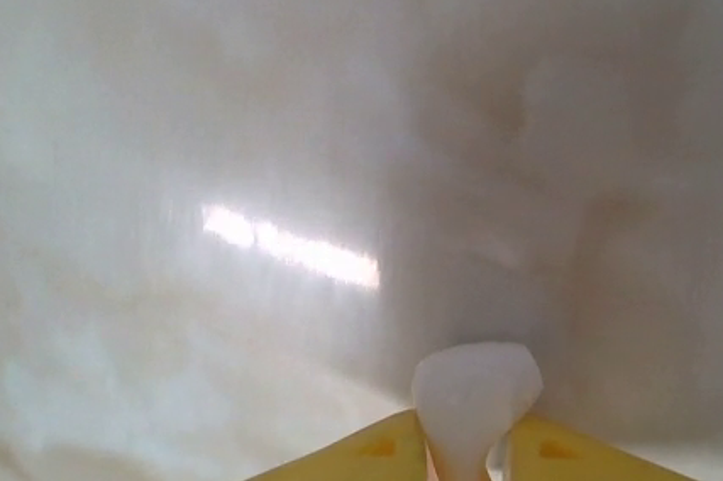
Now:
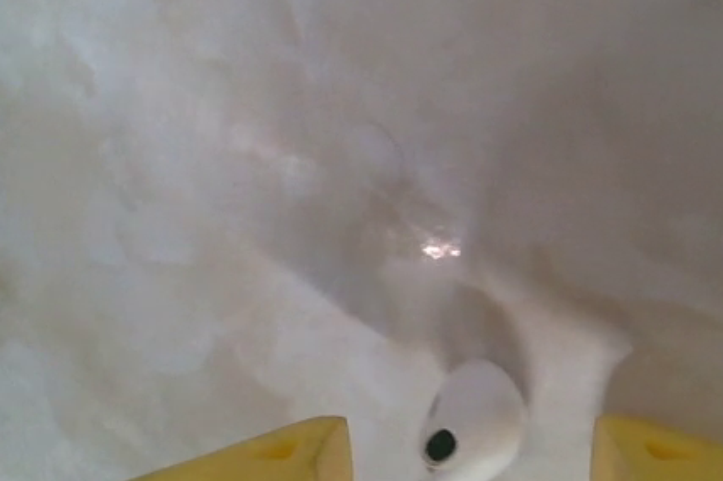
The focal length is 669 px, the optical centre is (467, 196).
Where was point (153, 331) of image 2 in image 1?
out of view
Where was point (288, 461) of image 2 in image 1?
on the gripper
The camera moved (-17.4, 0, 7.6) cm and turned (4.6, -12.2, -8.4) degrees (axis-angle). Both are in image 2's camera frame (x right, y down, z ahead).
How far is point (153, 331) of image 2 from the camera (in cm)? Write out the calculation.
Same point in image 1: out of view, so can't triangulate
Estimated depth: about 13.4 cm
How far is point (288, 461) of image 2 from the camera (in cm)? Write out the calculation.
Same point in image 1: it moves with the camera, so can't triangulate
Estimated depth: about 7.6 cm
